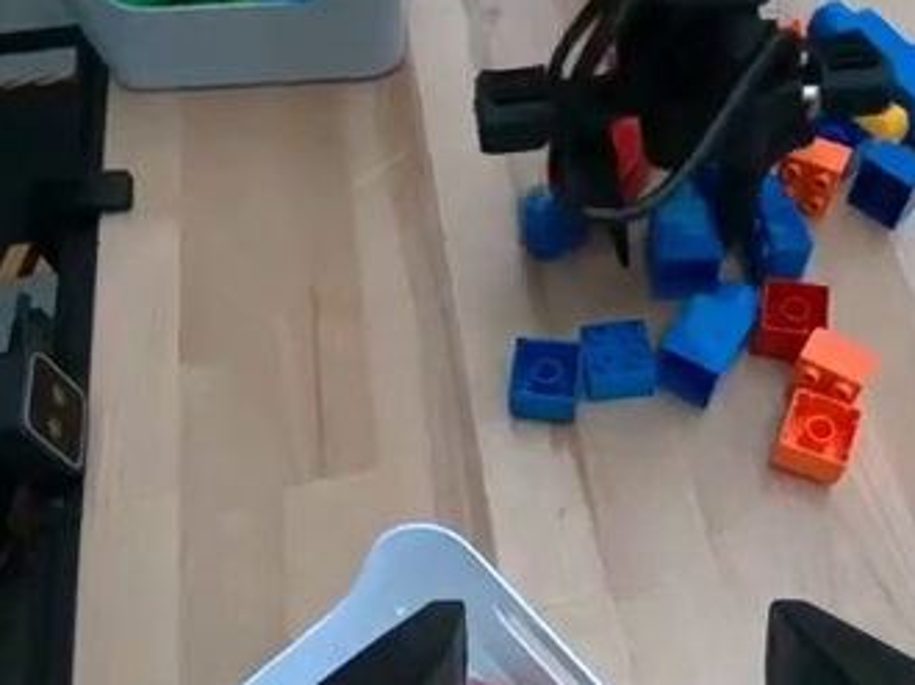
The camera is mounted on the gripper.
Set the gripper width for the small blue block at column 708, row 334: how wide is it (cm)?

~3.2 cm

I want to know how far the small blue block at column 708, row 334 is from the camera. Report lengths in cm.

~42.1 cm

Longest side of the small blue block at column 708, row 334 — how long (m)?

~0.060 m

